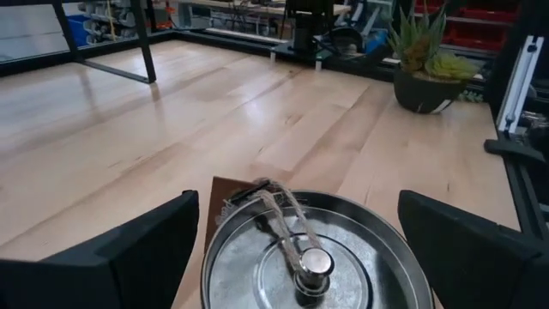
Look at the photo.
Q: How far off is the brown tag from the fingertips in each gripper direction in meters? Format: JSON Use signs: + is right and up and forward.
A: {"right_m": -0.033, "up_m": 0.001, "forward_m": 0.014}
